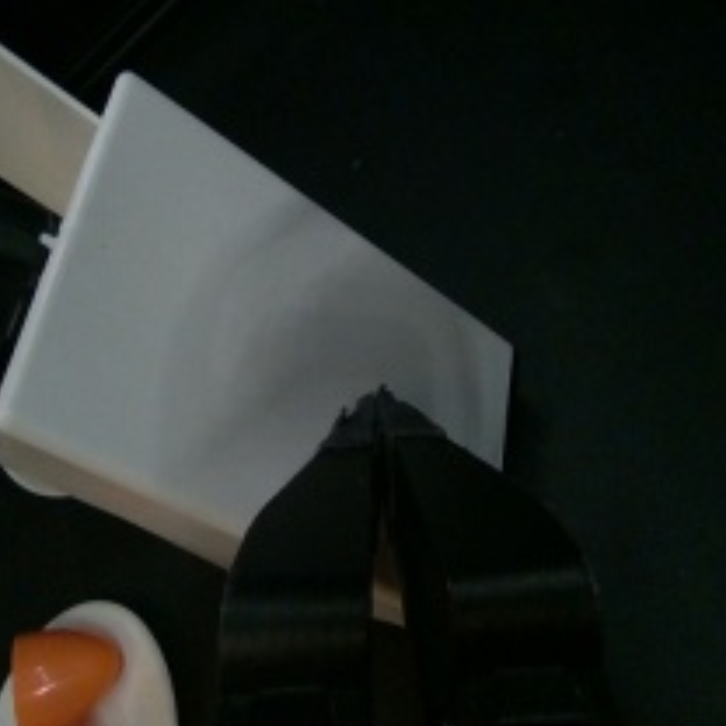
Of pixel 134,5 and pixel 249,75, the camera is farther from pixel 134,5.
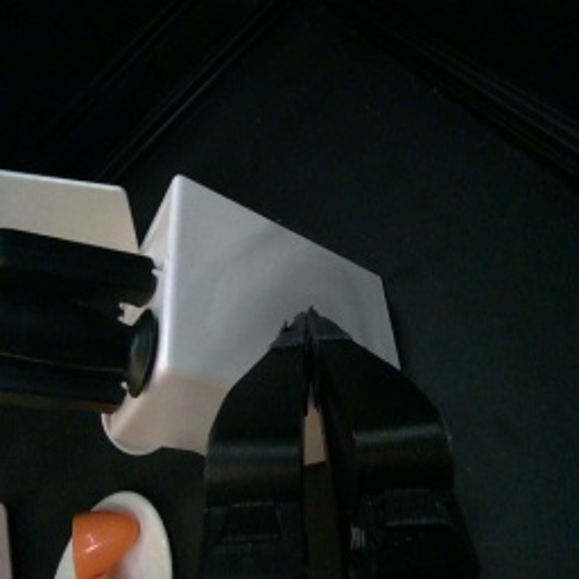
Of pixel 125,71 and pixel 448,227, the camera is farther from pixel 125,71.
